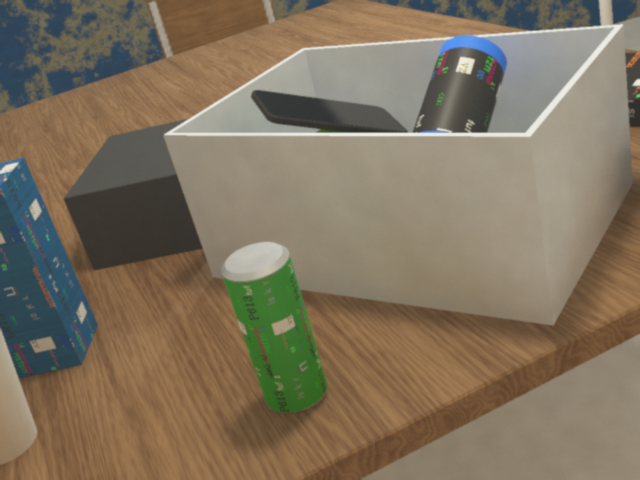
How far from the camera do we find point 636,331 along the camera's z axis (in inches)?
25.96

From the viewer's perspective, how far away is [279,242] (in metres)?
0.782

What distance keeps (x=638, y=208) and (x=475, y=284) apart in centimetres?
22.4

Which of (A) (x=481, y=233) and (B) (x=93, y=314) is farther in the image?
(B) (x=93, y=314)

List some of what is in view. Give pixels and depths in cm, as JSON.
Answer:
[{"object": "can", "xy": [275, 326], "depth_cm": 59.0}]

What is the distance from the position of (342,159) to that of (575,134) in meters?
0.197

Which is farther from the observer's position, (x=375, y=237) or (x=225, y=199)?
(x=225, y=199)

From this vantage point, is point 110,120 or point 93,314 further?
point 110,120

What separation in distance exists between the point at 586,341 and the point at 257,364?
0.266 meters

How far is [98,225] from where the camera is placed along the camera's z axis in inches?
36.52

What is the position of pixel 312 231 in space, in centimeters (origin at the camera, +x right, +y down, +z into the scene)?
(-0.7, -0.8, 74.9)

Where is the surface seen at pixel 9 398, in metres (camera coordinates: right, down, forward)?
(-0.256, 0.131, 0.651)

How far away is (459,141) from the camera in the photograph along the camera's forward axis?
2.006ft

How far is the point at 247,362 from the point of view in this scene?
2.333 ft

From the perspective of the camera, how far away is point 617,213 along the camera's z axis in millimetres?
786

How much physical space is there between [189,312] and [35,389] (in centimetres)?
16.5

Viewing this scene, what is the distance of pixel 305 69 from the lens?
96.9 cm

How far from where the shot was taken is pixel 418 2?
3.741 m
